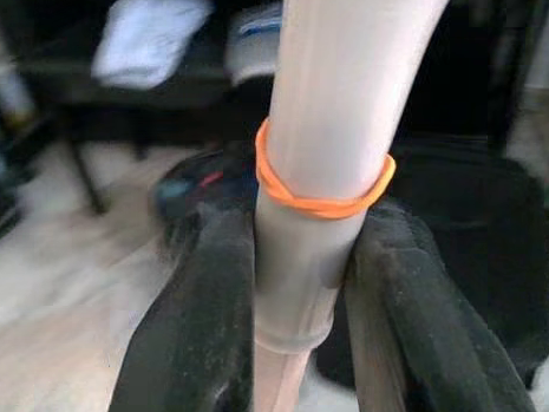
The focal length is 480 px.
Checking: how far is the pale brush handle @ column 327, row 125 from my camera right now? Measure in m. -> 0.068 meters.
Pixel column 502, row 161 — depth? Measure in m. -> 0.929 meters.
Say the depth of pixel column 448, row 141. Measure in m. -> 0.997 meters.
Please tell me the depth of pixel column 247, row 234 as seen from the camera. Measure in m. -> 0.084 meters.
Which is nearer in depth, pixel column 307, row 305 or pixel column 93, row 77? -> Pixel column 307, row 305.
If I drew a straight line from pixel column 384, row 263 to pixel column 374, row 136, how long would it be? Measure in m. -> 0.019 meters.
